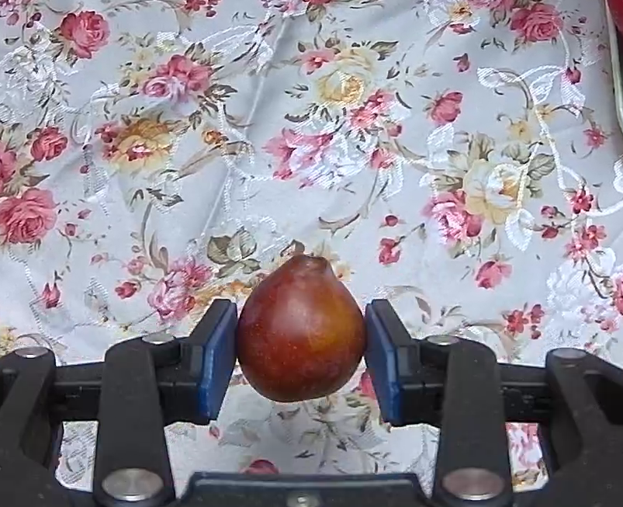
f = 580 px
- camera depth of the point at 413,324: 0.221 m
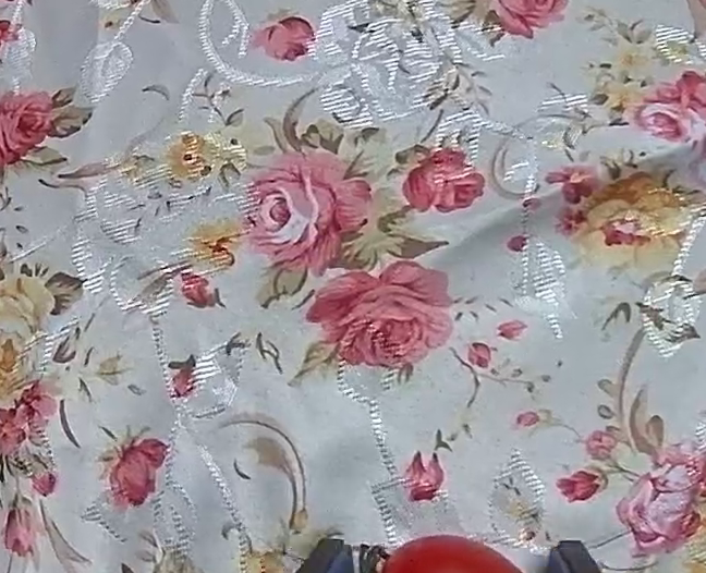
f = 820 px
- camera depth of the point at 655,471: 0.158 m
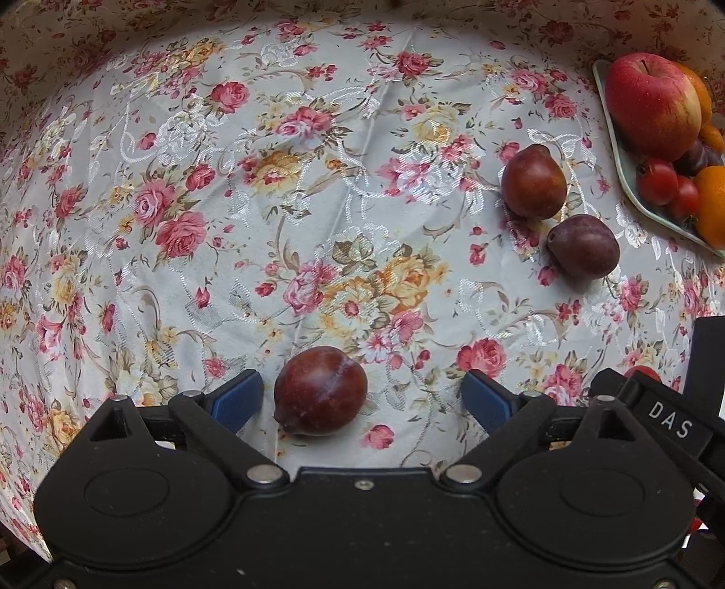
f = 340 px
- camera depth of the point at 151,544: 0.035 m
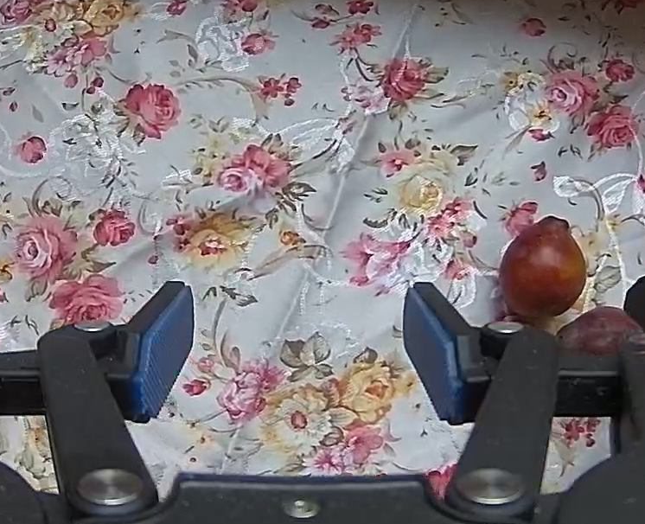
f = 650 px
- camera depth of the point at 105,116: 0.265 m
